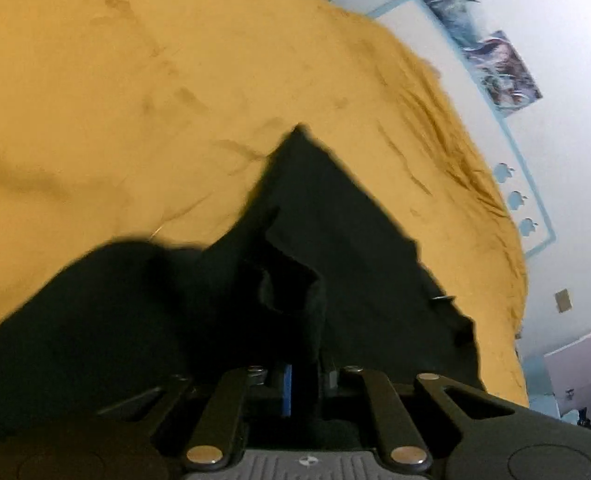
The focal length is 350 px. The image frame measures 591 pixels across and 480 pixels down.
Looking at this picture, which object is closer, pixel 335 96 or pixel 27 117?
pixel 27 117

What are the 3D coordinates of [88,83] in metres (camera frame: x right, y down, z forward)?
(-0.109, -0.085, 0.151)

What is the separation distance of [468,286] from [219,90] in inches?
30.10

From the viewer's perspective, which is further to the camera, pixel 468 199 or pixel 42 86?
pixel 468 199

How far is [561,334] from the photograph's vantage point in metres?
1.874

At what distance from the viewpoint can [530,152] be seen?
1.616m

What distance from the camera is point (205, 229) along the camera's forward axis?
0.189 meters

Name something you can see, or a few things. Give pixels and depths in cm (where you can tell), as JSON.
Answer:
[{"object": "black garment", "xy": [352, 249]}, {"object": "mustard-yellow bedcover", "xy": [96, 99], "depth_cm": 15.2}]

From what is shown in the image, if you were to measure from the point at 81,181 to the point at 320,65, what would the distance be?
1.874 ft

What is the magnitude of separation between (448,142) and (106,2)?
1439 mm

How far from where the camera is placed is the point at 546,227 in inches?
66.50

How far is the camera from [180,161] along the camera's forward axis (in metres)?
0.192

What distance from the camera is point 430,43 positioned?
158.7 centimetres

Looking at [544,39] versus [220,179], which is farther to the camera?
[544,39]

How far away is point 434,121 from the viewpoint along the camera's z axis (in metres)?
1.351

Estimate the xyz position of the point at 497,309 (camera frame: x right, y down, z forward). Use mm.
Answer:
(705, 229, 1078)

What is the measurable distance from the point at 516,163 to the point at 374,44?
104.1 centimetres

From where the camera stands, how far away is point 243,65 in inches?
12.93
